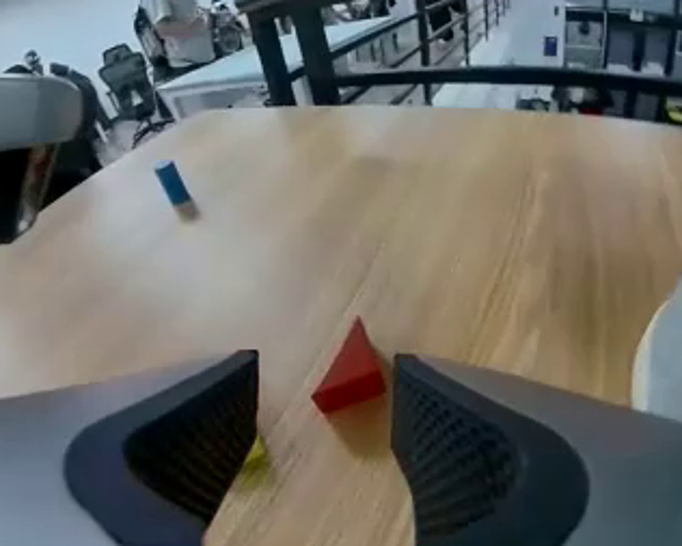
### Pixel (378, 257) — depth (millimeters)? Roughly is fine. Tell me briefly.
Roughly 285 mm from the viewpoint.

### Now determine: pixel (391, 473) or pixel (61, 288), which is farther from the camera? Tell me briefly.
The farther one is pixel (61, 288).

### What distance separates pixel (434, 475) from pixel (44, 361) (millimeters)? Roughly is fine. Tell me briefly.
About 367 mm apart.

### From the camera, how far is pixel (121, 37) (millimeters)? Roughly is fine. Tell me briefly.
About 3802 mm from the camera.

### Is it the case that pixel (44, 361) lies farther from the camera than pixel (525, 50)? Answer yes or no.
No.

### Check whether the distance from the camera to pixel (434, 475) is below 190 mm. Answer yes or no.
Yes.

